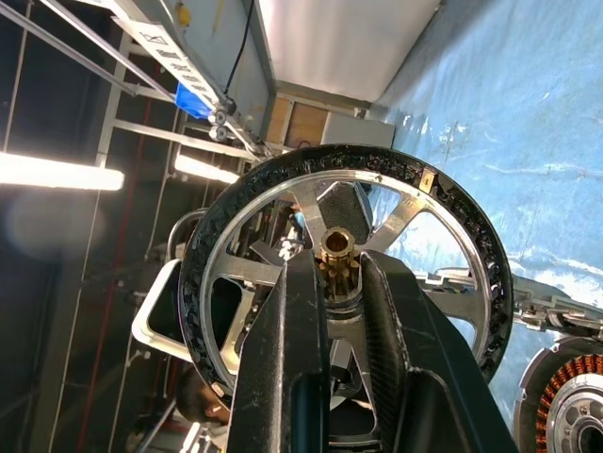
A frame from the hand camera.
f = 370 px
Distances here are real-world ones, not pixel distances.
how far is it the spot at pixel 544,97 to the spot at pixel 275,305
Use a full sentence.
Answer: The distance separating the spot at pixel 544,97 and the spot at pixel 275,305 is roughly 13.0 inches.
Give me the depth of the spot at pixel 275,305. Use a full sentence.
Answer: The distance from the camera to the spot at pixel 275,305 comes out to 2.8 inches.
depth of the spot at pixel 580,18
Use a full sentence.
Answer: The spot at pixel 580,18 is at a depth of 11.0 inches.
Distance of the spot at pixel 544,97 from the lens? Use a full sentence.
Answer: Relative to the camera, the spot at pixel 544,97 sits at a depth of 11.8 inches.
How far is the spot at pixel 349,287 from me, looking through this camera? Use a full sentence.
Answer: The spot at pixel 349,287 appears at a camera distance of 3.7 inches.
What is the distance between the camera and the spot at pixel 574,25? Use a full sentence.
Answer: The spot at pixel 574,25 sits 11.2 inches from the camera.
